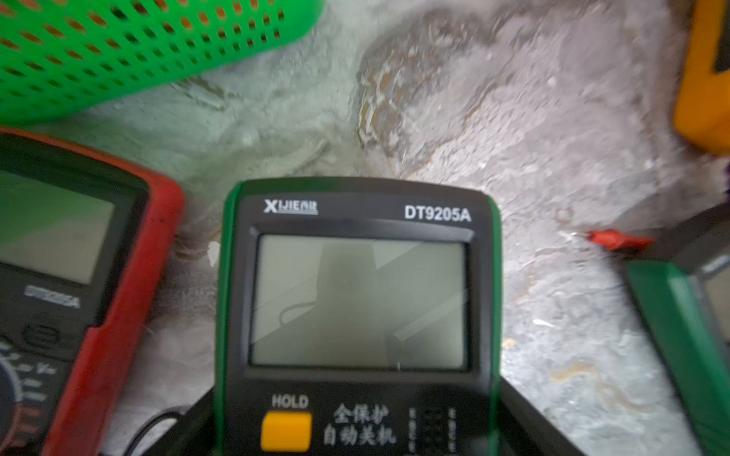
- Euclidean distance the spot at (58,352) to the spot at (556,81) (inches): 12
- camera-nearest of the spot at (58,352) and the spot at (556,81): spot at (58,352)
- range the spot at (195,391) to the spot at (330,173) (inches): 5
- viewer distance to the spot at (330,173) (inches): 6
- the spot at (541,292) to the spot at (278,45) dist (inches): 8
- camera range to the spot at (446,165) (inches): 6
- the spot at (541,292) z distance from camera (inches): 6
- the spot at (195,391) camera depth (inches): 5
